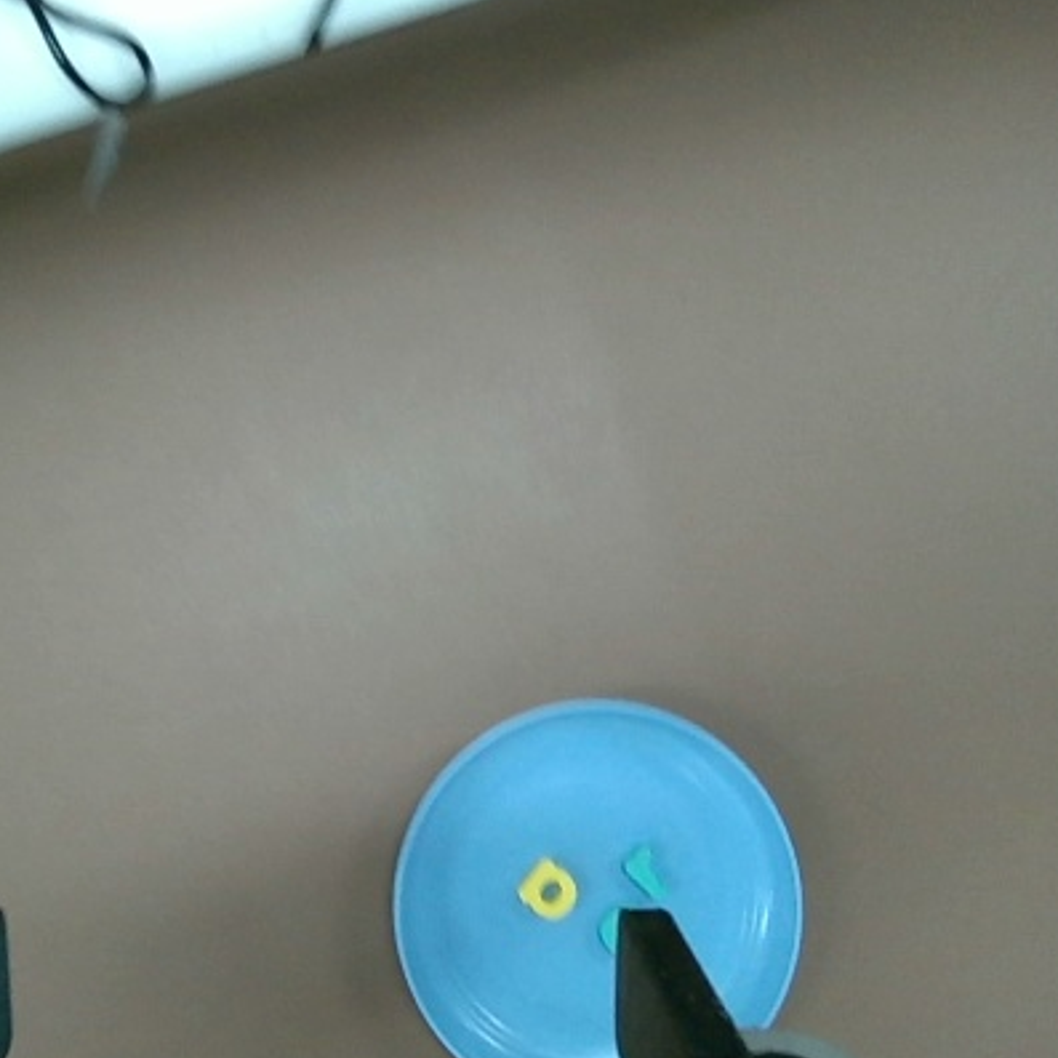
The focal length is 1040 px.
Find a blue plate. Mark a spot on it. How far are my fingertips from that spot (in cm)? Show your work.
Where the fingertips would meet: pixel (316, 929), depth ~ 16.4 cm
Blue plate: pixel (590, 808), depth ~ 52.0 cm
Ahead = object depth - fingertip depth = 52.0 - 16.4 = 35.6 cm
Right of the fingertips ~ 11.6 cm
Down from the fingertips ~ 7.3 cm
Distance = sqrt(ahead**2 + right**2 + down**2) = sqrt(35.6**2 + 11.6**2 + 7.3**2) = 38.1 cm
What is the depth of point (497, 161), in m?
0.55
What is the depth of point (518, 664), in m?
0.53
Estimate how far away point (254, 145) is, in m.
0.56
